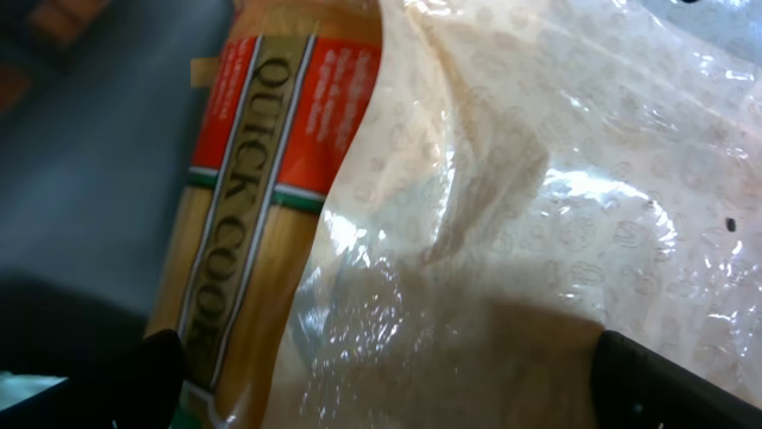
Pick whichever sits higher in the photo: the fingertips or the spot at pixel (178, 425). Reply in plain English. The fingertips are higher in the photo.
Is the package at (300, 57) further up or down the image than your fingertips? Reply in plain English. In the image, the package at (300, 57) appears further up.
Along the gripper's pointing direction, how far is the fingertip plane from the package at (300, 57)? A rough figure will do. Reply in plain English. Looking down the gripper's axis, the fingertips are behind the package at (300, 57) by 0.03 meters.
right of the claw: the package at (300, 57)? no
